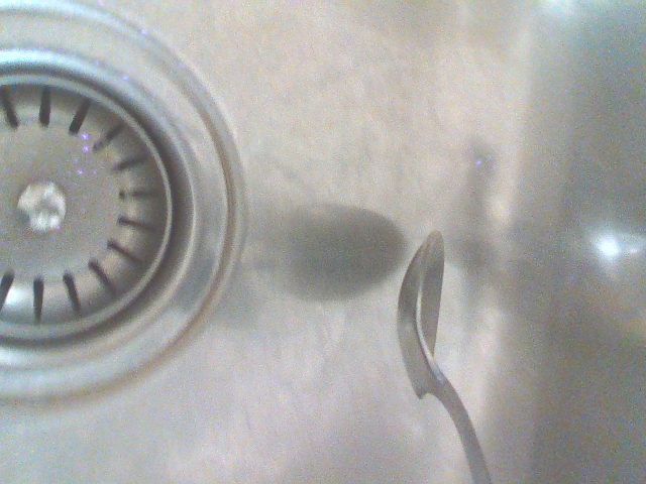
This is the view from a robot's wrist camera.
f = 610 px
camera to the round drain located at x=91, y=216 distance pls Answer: Roughly 20.9 cm.
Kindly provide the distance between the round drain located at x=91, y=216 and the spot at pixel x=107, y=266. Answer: Roughly 1.8 cm.
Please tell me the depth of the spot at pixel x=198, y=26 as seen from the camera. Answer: Roughly 19.5 cm.
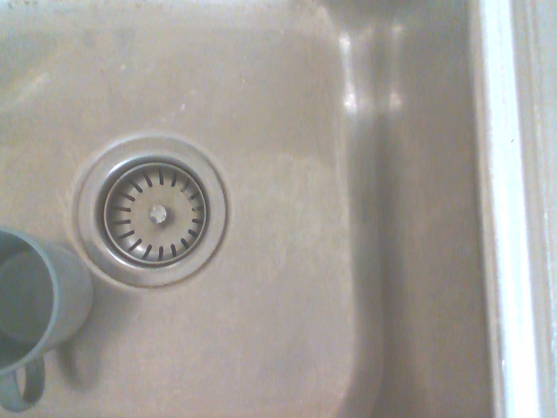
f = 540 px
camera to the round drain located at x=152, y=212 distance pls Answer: Roughly 40.8 cm.
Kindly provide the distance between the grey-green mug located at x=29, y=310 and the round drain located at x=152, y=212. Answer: Roughly 11.0 cm.
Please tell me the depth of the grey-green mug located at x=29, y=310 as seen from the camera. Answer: Roughly 39.2 cm.
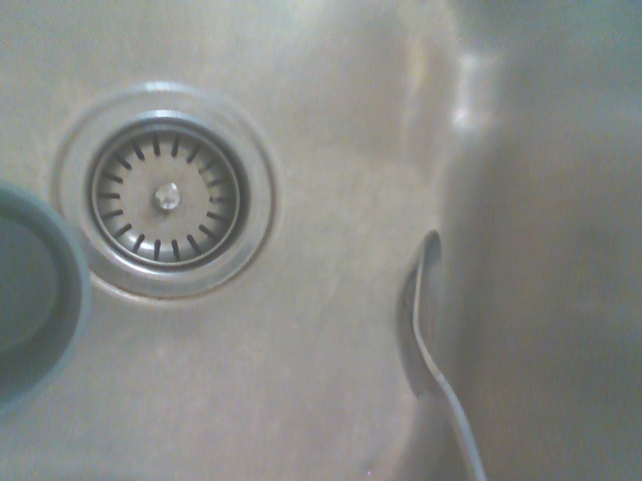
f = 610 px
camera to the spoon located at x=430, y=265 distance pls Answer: Roughly 36.3 cm.
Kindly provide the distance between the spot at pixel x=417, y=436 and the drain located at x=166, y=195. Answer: Roughly 19.9 cm.
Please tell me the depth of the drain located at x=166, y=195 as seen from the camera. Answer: Roughly 33.7 cm.
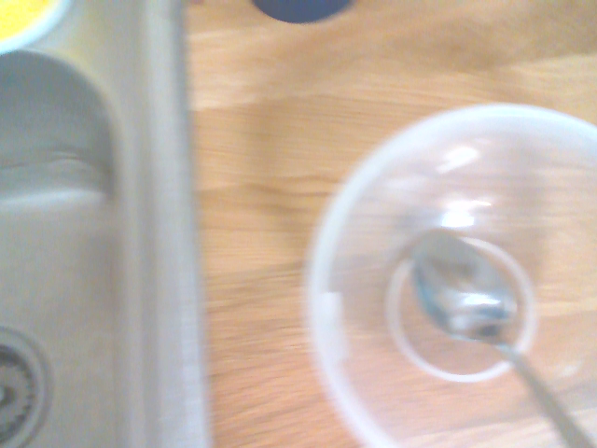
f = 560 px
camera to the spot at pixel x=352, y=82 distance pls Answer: Roughly 32.3 cm.
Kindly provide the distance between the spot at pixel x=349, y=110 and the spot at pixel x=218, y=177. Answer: Roughly 8.2 cm.
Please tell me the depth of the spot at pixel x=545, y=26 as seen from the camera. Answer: Roughly 33.1 cm.
